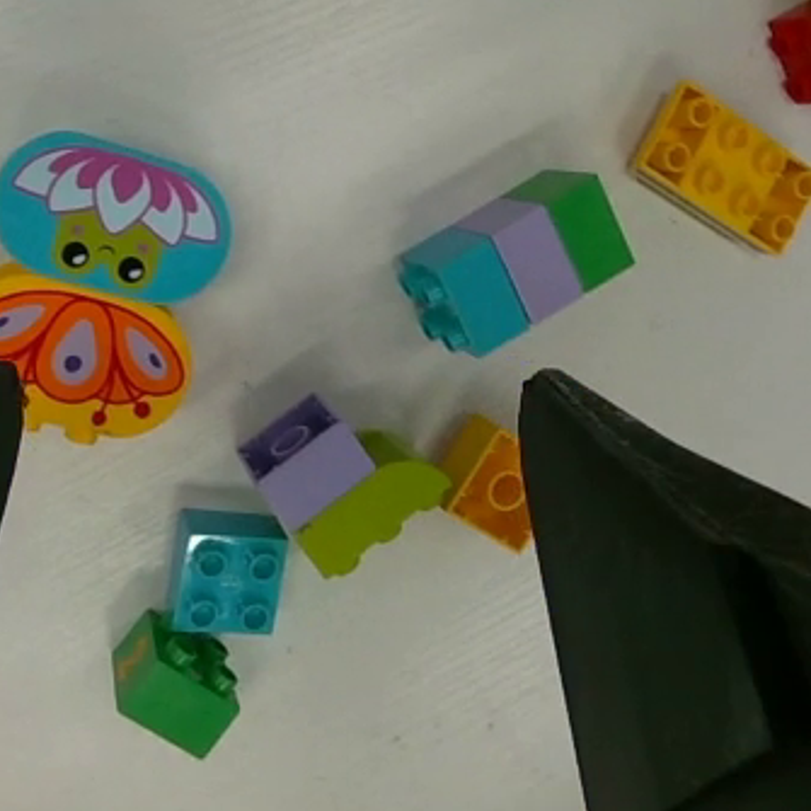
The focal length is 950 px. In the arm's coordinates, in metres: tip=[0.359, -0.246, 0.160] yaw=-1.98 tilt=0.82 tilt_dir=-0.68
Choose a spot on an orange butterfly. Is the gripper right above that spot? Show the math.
Orange butterfly: at (90, 349)
Spot straight below the gripper: (165, 303)
Error right in the picture ≈ -0.020 m
Error up in the picture ≈ -0.012 m
Picture right, in the arm's axes = (cos(yaw), sin(yaw)) = (cos(-1.98), sin(-1.98)) = (-0.398, -0.917)
Picture up, in the arm's axes = (-sin(yaw), cos(yaw)) = (0.917, -0.398)
Move = error right × picture right + error up × picture up = -0.020 × (-0.398, -0.917) + (-0.012) × (0.917, -0.398) = (-0.003, 0.023) m
New position = tip + move = (0.359, -0.246) + (-0.003, 0.023) = (0.356, -0.223) m
Distance to move = √((-0.003)² + 0.023²) = 0.023 m
Lined up (within 0.02 m)? 0.023 ≥ 0.02, so no
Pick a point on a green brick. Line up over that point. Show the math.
Green brick: at (574, 197)
Spot straight below the gripper: (165, 303)
Error right in the picture ≈ 0.120 m
Error up in the picture ≈ 0.028 m
Picture right, in the arm's axes = (cos(yaw), sin(yaw)) = (cos(-1.98), sin(-1.98)) = (-0.398, -0.917)
Picture up, in the arm's axes = (-sin(yaw), cos(yaw)) = (0.917, -0.398)
Move = error right × picture right + error up × picture up = 0.120 × (-0.398, -0.917) + 0.028 × (0.917, -0.398) = (-0.022, -0.121) m
New position = tip + move = (0.359, -0.246) + (-0.022, -0.121) = (0.337, -0.367) m
Distance to move = √((-0.022)² + (-0.121)²) = 0.123 m
Lined up to begin with (within 0.02 m)? 0.123 ≥ 0.02, so no
